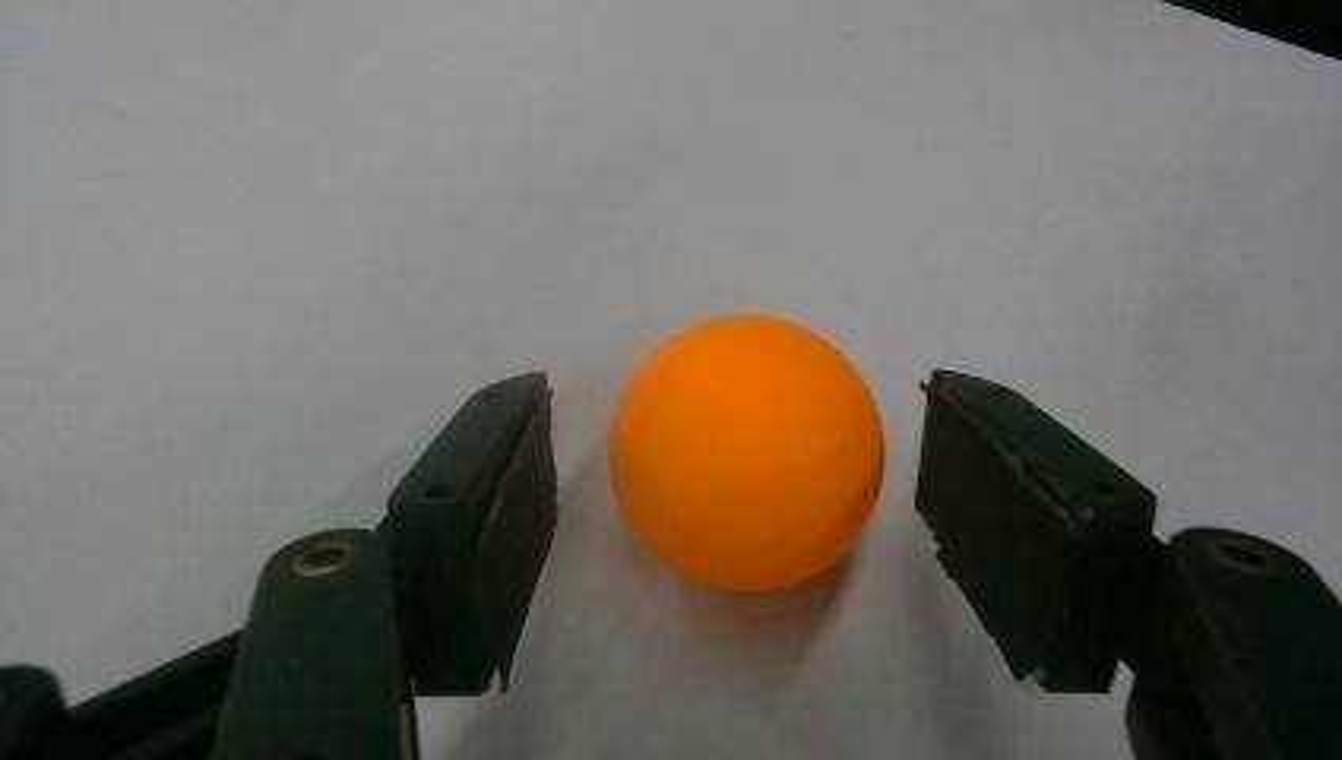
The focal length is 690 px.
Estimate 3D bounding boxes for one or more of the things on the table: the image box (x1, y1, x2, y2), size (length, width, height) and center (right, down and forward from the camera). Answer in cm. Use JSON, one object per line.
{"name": "orange ball", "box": [608, 317, 883, 592], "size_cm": [3.5, 2.9, 3.9], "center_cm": [0.9, 1.5, 10.0]}

